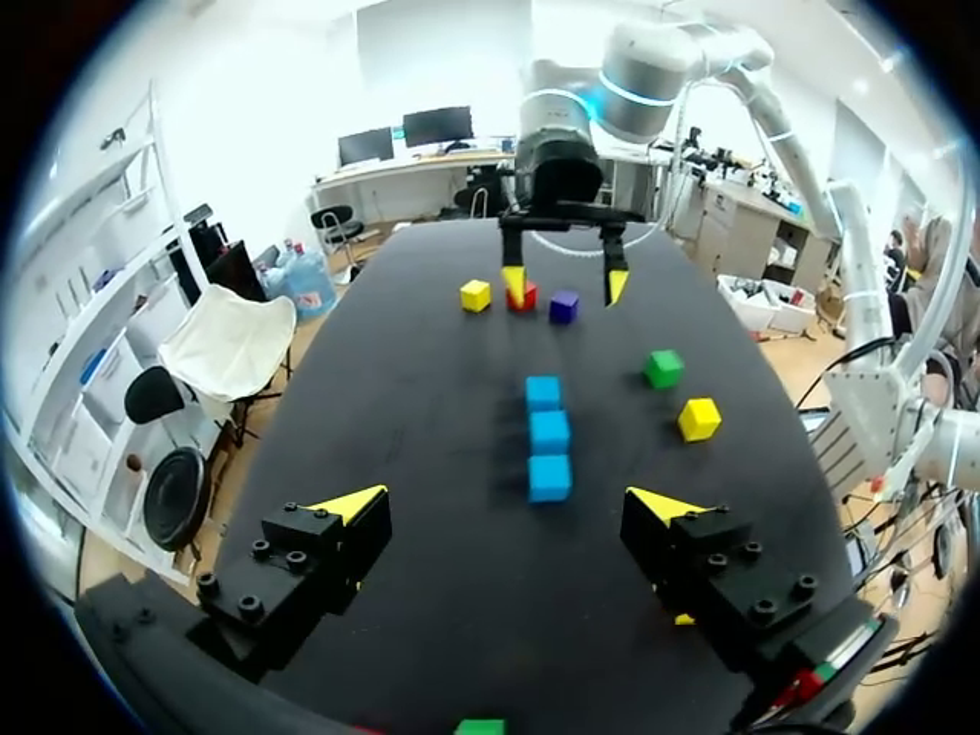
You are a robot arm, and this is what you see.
Input: How much is the distance from the purple cube at (x=562, y=310) to the blue cube at (x=548, y=473)?
Output: 9.4 inches
Input: What depth would a depth sensor at the camera report for the yellow cube at (x=699, y=420)?
Output: 10.7 inches
Input: the blue cube at (x=548, y=473), width
Output: 1.3 inches
Input: How far is the purple cube at (x=562, y=310) from where the picture was taken?
Output: 16.4 inches
